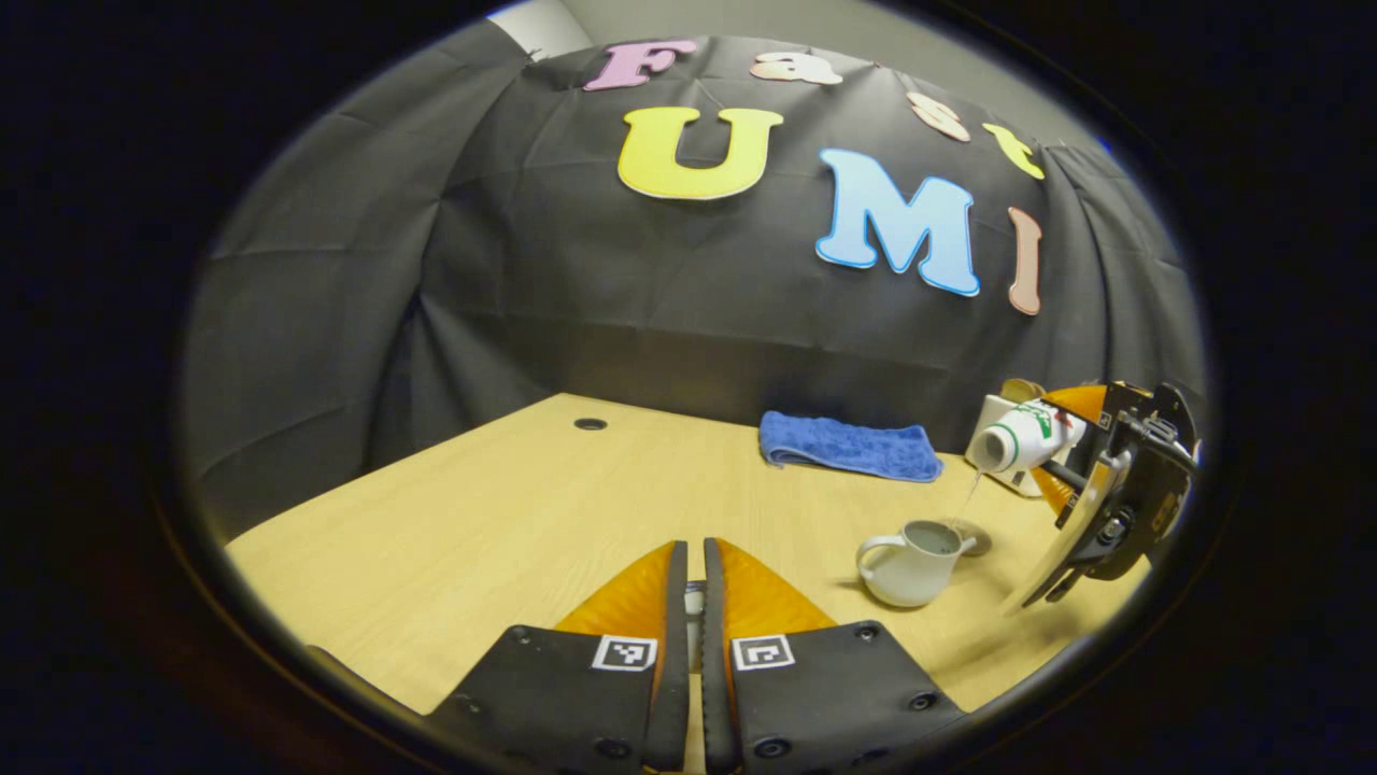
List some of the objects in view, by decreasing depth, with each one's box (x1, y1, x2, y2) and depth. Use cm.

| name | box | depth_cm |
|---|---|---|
| yellow letter U | [619, 107, 783, 199] | 55.8 |
| blue towel | [760, 411, 942, 482] | 51.6 |
| blue letter M | [817, 149, 979, 296] | 49.9 |
| white ceramic pitcher | [855, 520, 977, 607] | 18.9 |

